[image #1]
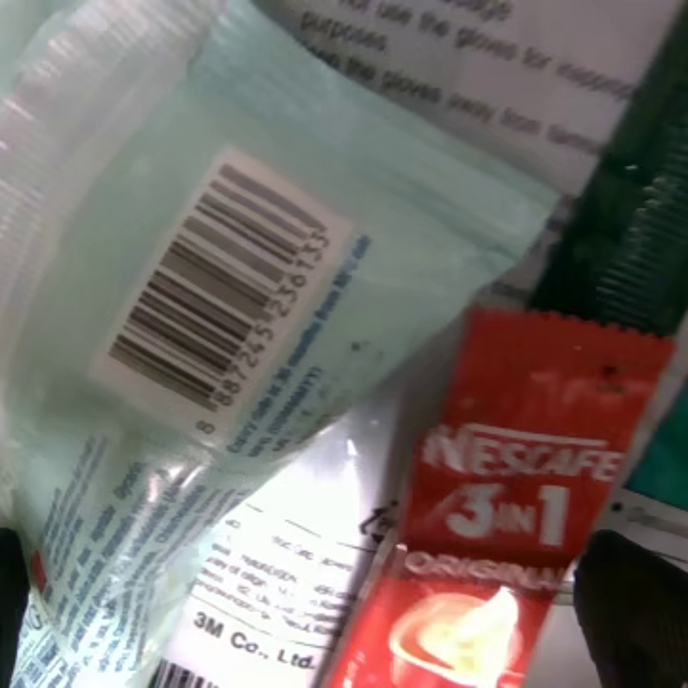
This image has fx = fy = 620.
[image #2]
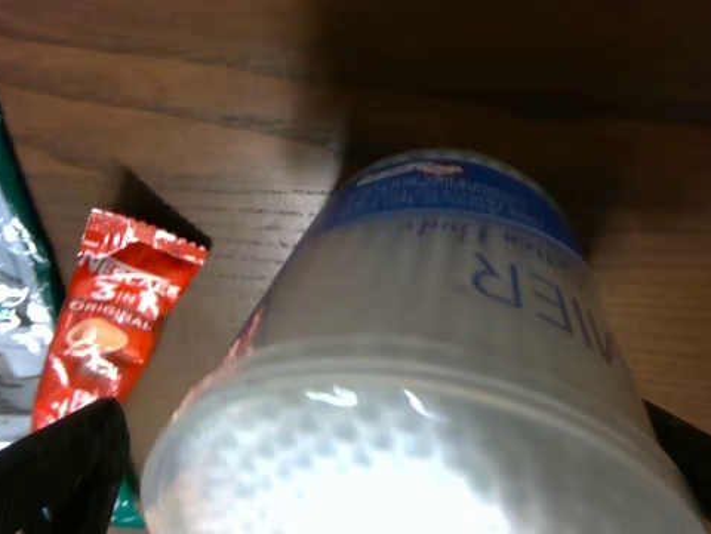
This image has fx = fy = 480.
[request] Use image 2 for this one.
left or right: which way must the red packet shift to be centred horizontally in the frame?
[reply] Right.
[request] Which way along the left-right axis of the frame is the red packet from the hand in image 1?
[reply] Right.
